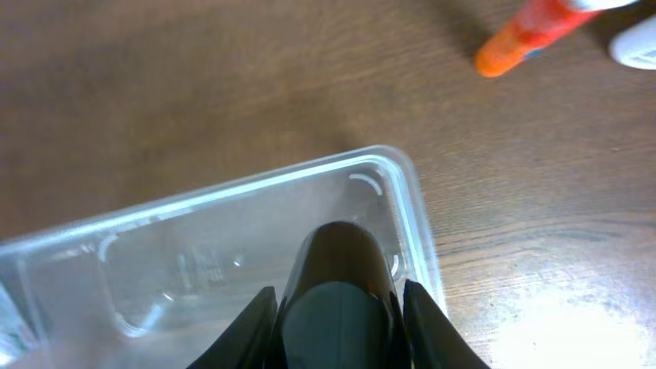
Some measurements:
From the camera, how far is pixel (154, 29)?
0.307 m
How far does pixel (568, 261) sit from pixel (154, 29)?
0.420 m
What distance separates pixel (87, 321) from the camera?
0.335 m
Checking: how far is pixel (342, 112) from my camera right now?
0.290 m
